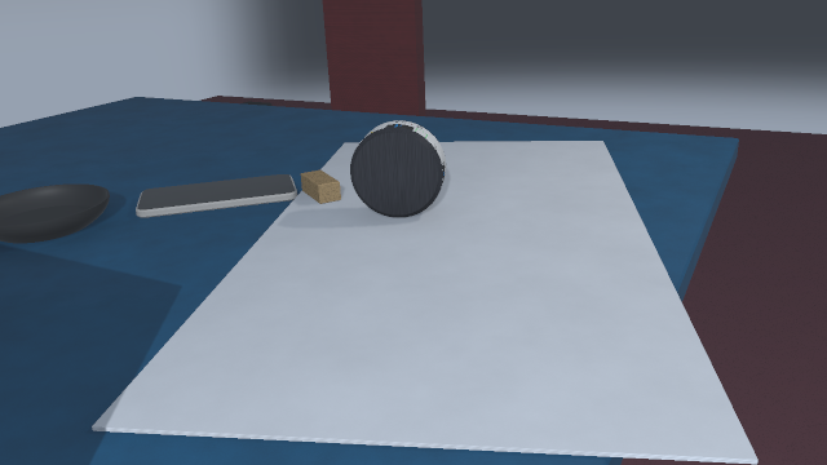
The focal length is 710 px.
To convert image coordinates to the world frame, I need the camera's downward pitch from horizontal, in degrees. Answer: 21 deg
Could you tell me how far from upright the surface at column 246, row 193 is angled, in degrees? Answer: 88 deg
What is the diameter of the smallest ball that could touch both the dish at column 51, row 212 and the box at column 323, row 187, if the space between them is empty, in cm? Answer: 18.5 centimetres
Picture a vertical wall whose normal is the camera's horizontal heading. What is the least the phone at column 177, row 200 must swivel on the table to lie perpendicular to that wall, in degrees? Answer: 76 deg
